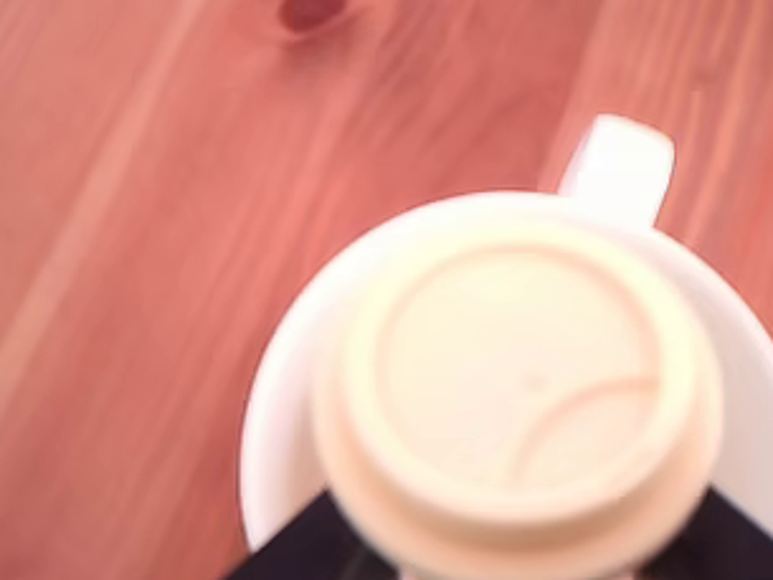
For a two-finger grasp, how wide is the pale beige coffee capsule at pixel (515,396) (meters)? 0.033 meters.
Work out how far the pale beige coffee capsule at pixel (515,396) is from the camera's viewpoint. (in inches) 3.8 inches.
